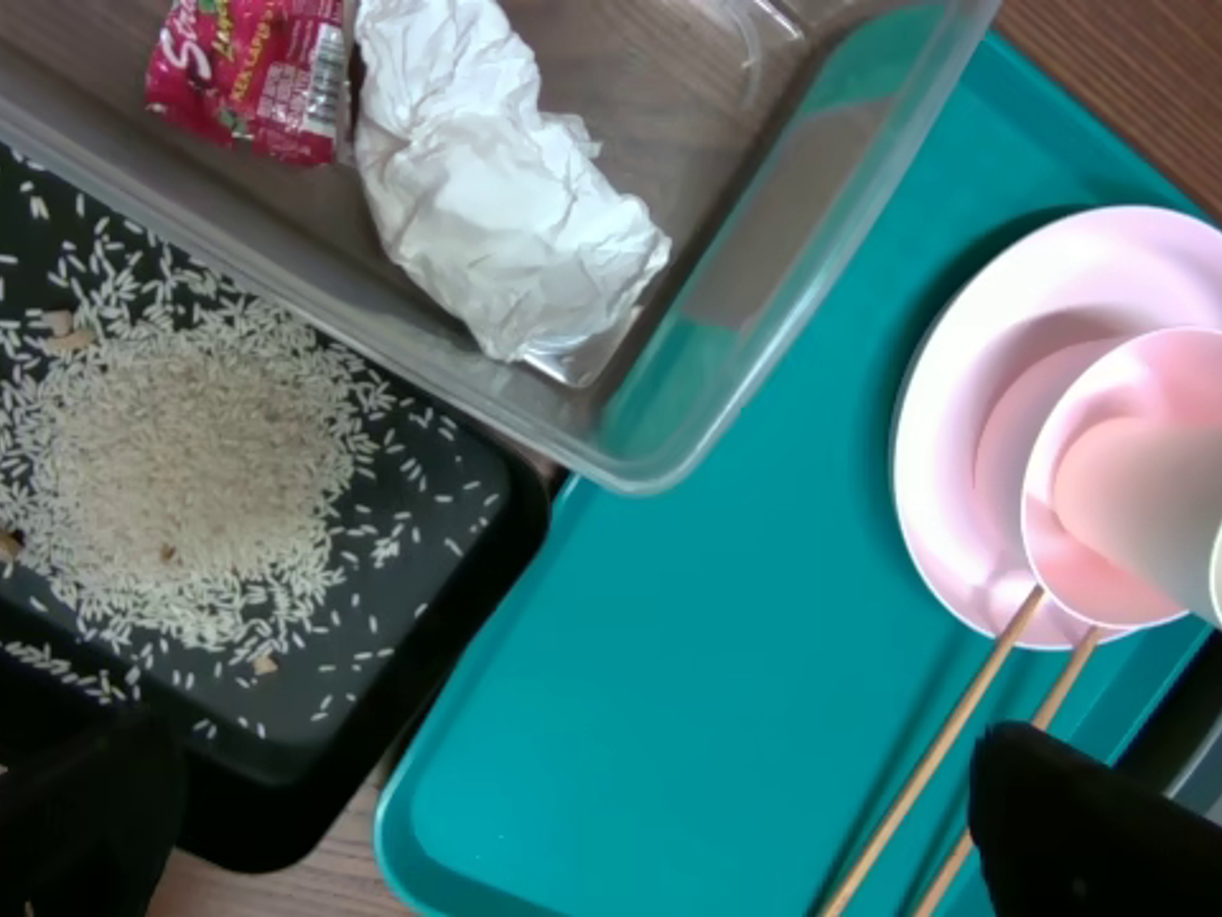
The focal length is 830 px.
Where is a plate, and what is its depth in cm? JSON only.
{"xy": [1118, 271], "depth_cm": 32.9}
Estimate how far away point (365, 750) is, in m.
0.320
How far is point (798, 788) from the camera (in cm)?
37.7
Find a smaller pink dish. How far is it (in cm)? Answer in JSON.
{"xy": [1185, 378], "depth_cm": 33.1}
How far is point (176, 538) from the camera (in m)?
0.303
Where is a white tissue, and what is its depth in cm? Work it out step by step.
Pixel: (535, 250)
Opposite edges: (383, 238), (552, 115)
Span in pixels = sqrt((552 - 383)^2 + (238 - 115)^2) = 209 px
Physical span ≈ 6.5 cm
Distance = focal length * physical span / span in pixels = 830 * 6.5 / 209 = 25.8 cm
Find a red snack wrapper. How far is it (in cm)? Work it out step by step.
Pixel: (248, 67)
Opposite edges: (148, 82), (344, 82)
Span in pixels = 344 - 148 = 196 px
Physical span ≈ 5.8 cm
Distance = focal length * physical span / span in pixels = 830 * 5.8 / 196 = 24.6 cm
